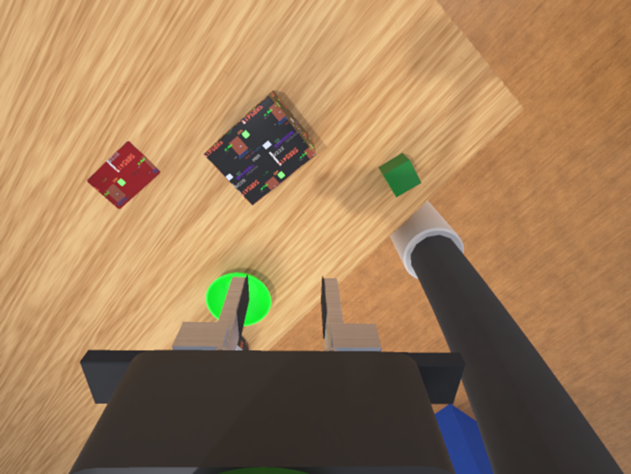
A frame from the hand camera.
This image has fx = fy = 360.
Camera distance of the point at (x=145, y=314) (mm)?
The range from the camera to the point at (x=145, y=314) is 582 mm.

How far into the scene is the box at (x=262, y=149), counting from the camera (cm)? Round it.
In this image, the depth of the box at (x=262, y=149) is roughly 39 cm.

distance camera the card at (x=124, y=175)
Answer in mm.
The card at (x=124, y=175) has a depth from the camera of 477 mm.

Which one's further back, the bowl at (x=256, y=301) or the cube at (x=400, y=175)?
Between the bowl at (x=256, y=301) and the cube at (x=400, y=175), the object deeper in the scene is the bowl.

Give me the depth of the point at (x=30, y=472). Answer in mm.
The z-distance from the camera to the point at (x=30, y=472) is 756 mm.

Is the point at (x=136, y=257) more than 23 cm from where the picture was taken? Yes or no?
Yes.

